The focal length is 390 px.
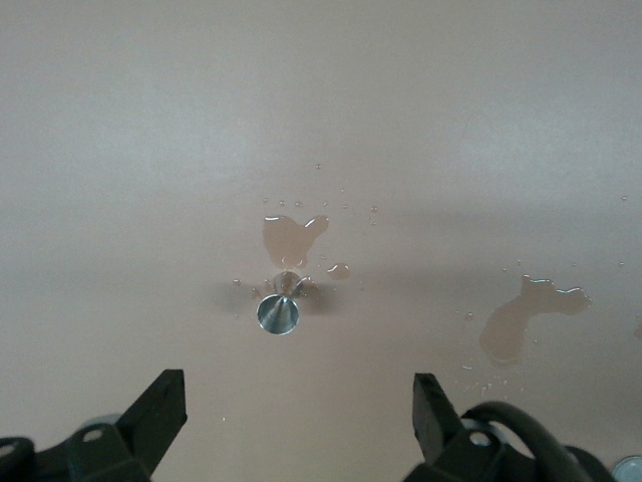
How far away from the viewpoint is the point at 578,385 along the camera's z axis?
583 mm

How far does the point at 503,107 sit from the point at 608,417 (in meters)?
0.495

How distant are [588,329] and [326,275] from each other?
394mm

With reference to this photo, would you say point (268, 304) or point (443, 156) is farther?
point (443, 156)

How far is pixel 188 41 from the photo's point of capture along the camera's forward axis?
0.498 m

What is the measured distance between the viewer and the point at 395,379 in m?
0.580

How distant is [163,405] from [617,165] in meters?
0.623

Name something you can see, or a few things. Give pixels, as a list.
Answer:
- metal cup (278,310)

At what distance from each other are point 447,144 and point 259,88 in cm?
26.1

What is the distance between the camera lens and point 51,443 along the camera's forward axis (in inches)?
23.68

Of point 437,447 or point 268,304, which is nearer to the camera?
point 437,447

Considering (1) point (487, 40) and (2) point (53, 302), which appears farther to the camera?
(2) point (53, 302)

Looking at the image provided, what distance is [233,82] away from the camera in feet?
1.664

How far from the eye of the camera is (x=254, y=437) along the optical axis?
0.598 m

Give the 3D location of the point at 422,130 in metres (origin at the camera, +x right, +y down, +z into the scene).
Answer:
(0.132, -0.153, 0.517)

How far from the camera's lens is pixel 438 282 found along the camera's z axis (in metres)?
0.554

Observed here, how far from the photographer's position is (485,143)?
0.520 m

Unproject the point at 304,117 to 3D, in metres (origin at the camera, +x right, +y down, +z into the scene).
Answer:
(-0.026, -0.168, 0.515)
